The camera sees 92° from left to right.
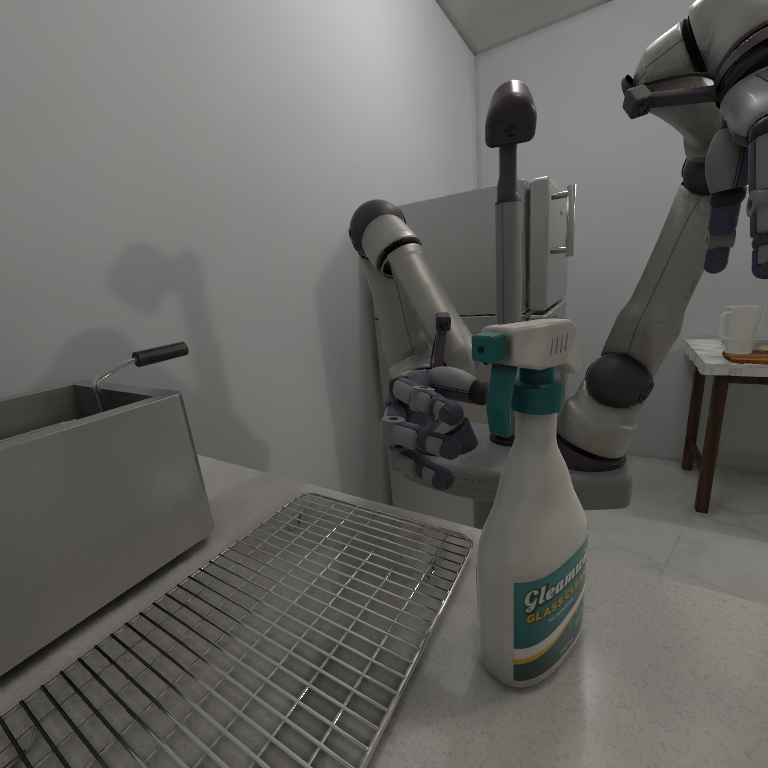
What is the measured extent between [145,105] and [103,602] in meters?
0.85

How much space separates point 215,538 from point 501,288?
0.70 meters

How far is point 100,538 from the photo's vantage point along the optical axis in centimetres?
36.6

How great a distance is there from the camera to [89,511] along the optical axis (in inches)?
14.05

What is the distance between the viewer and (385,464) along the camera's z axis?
159.5 cm

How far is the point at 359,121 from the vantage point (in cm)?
129.4

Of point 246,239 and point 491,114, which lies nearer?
point 491,114

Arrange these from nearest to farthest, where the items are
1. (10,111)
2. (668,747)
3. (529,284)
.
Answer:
(668,747), (10,111), (529,284)

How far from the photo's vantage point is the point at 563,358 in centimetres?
24.9

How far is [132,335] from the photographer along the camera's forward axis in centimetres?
72.0

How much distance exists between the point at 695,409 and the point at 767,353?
21.52 inches

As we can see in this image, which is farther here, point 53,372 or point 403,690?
point 53,372

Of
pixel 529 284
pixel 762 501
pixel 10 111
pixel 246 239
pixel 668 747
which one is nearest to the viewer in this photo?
pixel 668 747

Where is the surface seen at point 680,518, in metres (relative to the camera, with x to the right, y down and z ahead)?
(1.410, 0.640, 1.764)

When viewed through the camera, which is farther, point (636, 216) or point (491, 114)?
point (636, 216)

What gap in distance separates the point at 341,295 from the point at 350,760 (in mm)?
1167

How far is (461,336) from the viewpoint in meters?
0.50

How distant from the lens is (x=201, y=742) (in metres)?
0.25

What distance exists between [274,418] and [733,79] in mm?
1010

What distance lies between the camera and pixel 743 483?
1.98m

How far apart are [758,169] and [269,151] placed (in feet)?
3.35

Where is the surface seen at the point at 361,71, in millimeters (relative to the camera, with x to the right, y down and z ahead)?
(-78, -1084, 1286)

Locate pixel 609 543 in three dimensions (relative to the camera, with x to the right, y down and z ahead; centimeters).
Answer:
(100.4, 71.0, 165.0)
